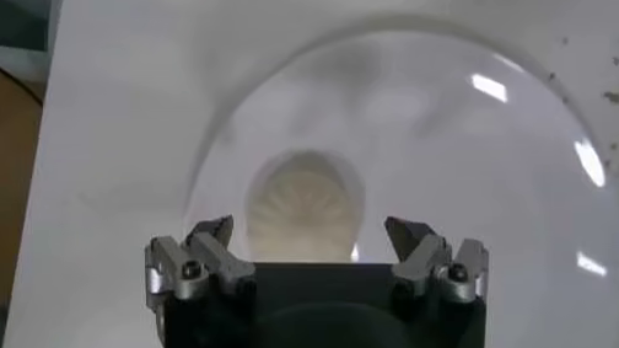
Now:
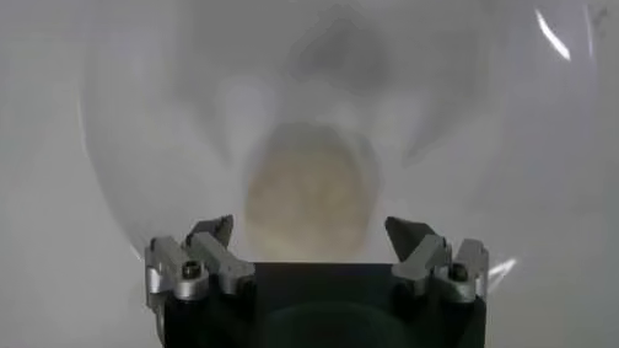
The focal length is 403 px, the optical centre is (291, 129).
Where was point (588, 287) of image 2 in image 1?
out of view
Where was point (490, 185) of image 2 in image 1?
[544, 324]
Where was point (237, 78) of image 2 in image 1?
[313, 230]
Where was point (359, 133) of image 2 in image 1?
hidden
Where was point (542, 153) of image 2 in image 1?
[590, 294]
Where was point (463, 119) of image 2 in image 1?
[513, 263]
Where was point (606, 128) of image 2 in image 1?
out of view
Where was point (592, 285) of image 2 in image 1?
out of view
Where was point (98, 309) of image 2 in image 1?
out of view
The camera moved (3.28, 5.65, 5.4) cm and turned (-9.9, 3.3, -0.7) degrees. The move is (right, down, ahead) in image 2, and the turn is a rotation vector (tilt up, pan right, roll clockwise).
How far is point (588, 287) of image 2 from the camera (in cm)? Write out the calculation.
Same point in image 1: out of view, so can't triangulate
Depth ≈ 30.7 cm
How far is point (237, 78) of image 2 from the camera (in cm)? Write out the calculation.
Same point in image 1: (313, 230)
Lens distortion: small
Corrected for the turn = (313, 230) rotated by (9.9, -3.3, 0.7) degrees = (289, 158)
Disparity in y = 158 - 78 = 80 px
Pixels from centre = 158 - 129 = 29 px
Depth = (focal length · move down - pixels from centre · move ahead) / disparity = (403 · 5.65 - 29 · 5.4) / 80 = (2276.95 - 156.6) / 80 = 2120.35 / 80 = 26.5 cm
